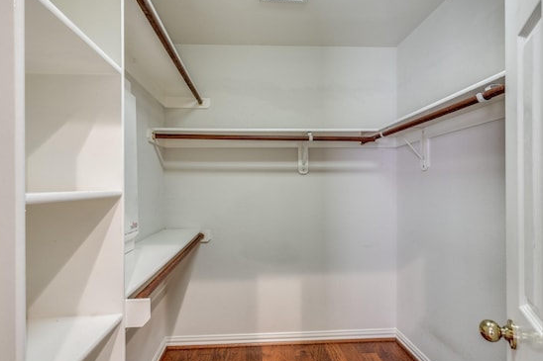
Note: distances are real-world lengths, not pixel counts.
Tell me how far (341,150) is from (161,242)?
140 centimetres

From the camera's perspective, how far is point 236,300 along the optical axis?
2065mm

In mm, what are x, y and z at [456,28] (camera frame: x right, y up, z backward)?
(994, 820, -1603)

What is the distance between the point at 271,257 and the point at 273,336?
1.89 feet

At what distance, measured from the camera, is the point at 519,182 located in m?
0.63

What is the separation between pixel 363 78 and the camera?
2.22 m

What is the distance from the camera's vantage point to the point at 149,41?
1.25m

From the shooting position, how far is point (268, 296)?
2.09 meters

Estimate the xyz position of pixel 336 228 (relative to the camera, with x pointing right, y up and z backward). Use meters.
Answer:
(0.48, -0.37, -2.15)

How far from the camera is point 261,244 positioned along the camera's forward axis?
209 cm

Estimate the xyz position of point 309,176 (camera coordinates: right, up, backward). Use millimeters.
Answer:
(281, 26, -2139)

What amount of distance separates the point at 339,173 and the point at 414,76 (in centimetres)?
81

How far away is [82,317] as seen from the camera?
780 mm

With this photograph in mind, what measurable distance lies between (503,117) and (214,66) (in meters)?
1.75

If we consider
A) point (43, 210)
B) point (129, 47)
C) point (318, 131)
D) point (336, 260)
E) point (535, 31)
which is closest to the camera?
point (535, 31)

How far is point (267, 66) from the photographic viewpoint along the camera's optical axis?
2161 millimetres

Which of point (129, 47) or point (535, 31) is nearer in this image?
point (535, 31)

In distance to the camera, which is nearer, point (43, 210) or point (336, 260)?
point (43, 210)

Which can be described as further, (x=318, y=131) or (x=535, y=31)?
(x=318, y=131)

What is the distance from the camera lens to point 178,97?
2.06 m

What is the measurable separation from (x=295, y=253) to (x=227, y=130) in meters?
1.03

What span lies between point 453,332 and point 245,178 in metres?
1.56

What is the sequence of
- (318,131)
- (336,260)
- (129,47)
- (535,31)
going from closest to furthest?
1. (535,31)
2. (129,47)
3. (318,131)
4. (336,260)
